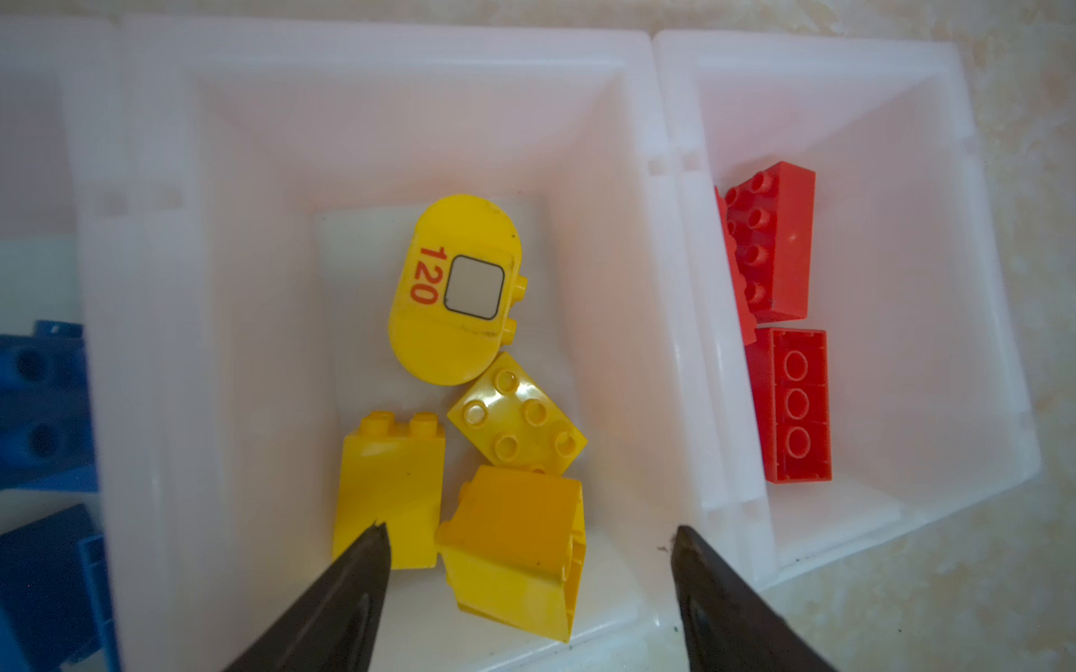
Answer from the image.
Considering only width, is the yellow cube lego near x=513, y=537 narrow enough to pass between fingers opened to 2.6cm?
no
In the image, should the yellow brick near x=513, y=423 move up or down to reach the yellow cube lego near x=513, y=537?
down
